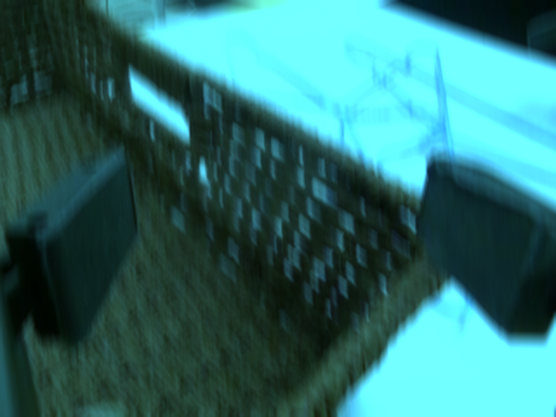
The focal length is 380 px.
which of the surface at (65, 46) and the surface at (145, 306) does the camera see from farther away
The surface at (65, 46).
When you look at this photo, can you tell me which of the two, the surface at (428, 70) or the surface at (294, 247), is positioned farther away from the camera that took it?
The surface at (428, 70).
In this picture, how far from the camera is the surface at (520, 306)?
About 7.4cm.
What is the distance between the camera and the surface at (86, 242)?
About 7.4cm.
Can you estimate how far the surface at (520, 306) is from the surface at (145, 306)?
About 18.7cm.
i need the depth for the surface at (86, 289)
About 7.4cm.
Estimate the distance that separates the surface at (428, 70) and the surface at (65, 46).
About 40.8cm.
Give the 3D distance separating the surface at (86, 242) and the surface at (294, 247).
About 11.7cm.
